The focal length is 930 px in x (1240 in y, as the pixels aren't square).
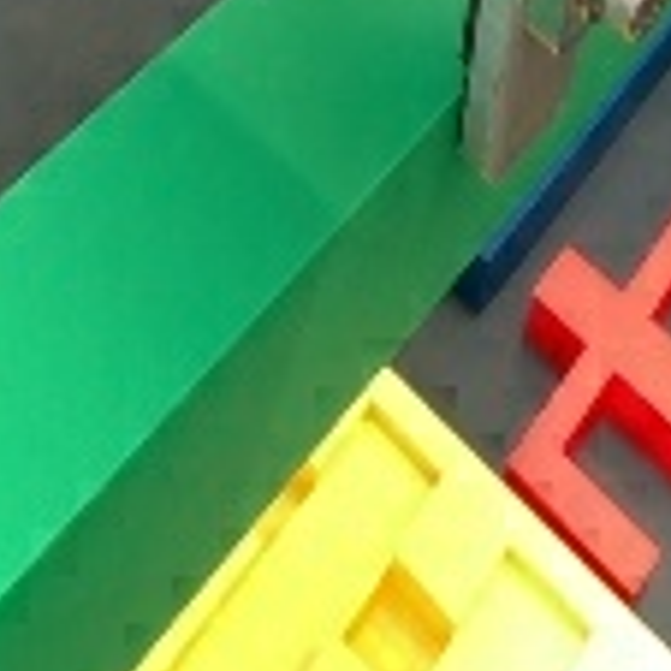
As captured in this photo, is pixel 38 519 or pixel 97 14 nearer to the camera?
pixel 38 519

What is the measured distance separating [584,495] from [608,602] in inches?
2.00

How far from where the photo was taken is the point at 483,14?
134mm

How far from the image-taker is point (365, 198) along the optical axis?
14.8 cm

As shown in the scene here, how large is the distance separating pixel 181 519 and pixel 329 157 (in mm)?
49

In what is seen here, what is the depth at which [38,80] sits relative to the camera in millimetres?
446

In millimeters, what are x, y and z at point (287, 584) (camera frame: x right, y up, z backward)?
(-19, -74, -383)

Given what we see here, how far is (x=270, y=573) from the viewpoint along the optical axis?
385mm

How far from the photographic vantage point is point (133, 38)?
0.47 m

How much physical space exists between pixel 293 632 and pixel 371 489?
0.06 m

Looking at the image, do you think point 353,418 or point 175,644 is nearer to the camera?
point 175,644

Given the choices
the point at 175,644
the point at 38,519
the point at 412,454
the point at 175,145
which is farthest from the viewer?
the point at 412,454

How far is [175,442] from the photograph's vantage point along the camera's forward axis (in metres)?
0.14

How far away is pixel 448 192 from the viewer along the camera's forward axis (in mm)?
168

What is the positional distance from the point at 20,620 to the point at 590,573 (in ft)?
1.06

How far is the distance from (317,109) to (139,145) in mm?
30

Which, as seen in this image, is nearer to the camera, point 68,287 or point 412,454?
point 68,287

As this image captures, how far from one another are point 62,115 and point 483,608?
0.26 m

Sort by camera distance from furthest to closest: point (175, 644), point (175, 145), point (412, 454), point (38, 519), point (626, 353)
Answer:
1. point (626, 353)
2. point (412, 454)
3. point (175, 644)
4. point (175, 145)
5. point (38, 519)

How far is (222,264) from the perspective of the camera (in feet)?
0.47

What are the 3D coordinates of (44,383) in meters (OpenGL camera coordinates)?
(-0.041, -0.005, -0.133)

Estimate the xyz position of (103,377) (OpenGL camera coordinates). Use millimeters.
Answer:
(-33, -4, -134)

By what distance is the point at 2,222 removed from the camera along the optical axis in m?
0.14
